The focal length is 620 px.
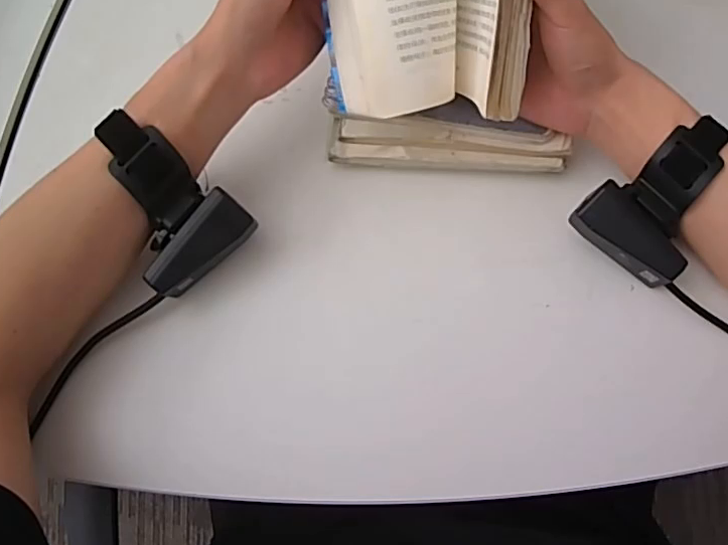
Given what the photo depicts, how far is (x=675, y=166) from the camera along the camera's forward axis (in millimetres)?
306

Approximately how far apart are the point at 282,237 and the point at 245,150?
0.231ft

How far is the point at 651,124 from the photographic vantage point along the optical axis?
1.025ft

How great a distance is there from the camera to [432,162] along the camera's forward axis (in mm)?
375

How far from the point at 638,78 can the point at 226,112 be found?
23.9 cm

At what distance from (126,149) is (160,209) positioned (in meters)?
0.04

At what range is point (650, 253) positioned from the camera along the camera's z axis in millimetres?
326

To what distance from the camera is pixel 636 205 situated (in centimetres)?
32.8

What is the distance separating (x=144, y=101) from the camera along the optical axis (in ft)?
1.07

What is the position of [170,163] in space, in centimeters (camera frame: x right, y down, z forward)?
(-10.8, -5.7, 32.6)

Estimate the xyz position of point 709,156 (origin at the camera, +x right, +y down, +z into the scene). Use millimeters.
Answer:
(189, -61, 298)

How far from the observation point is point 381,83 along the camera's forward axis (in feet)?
1.07

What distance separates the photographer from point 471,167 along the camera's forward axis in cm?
37.4

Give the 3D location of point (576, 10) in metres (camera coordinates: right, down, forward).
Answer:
(0.110, -0.138, 0.292)

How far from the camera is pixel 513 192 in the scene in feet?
1.23
